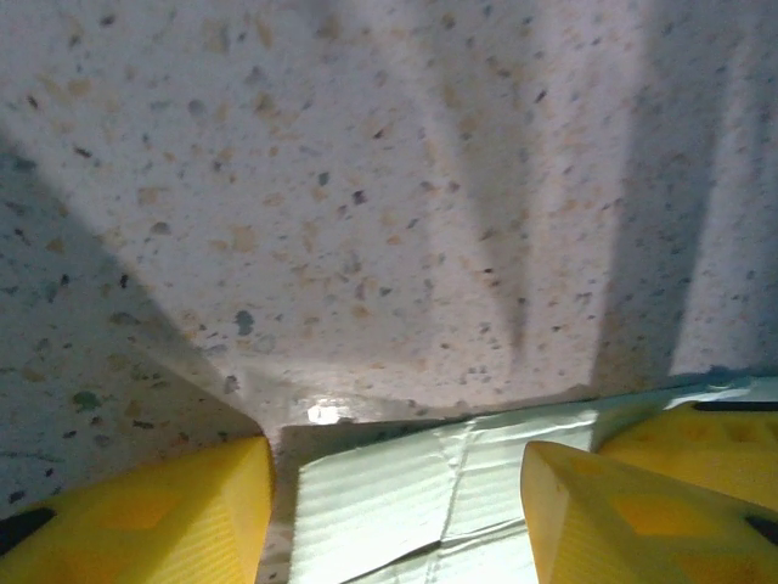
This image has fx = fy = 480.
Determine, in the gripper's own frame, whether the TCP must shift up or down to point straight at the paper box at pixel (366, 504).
down
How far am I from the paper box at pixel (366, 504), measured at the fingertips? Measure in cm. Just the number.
2.3
